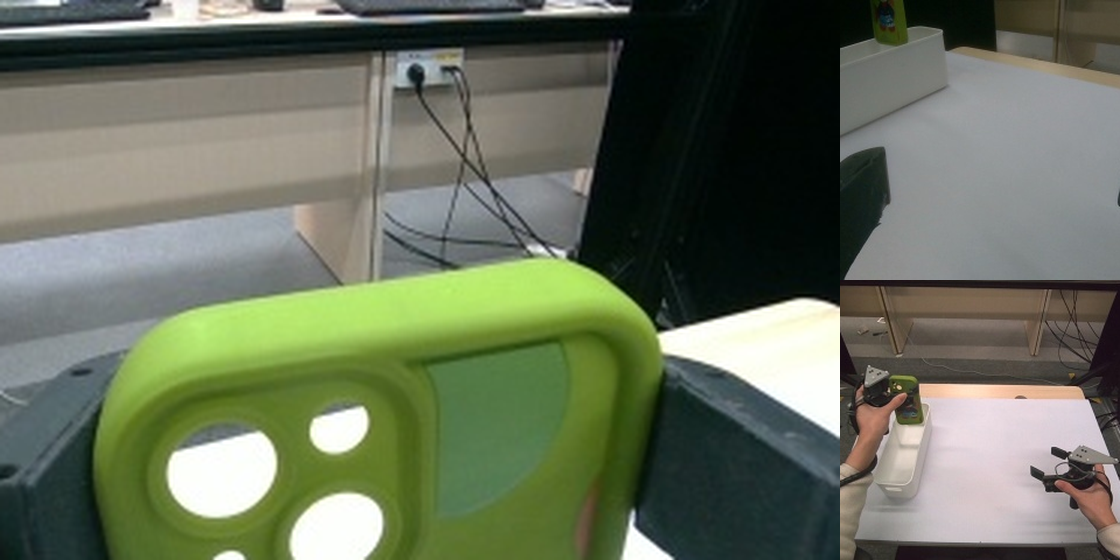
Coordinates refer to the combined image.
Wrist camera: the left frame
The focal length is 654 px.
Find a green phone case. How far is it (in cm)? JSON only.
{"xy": [389, 509], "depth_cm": 8.6}
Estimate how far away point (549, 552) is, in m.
0.094
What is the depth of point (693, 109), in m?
1.241
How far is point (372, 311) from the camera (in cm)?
8.0
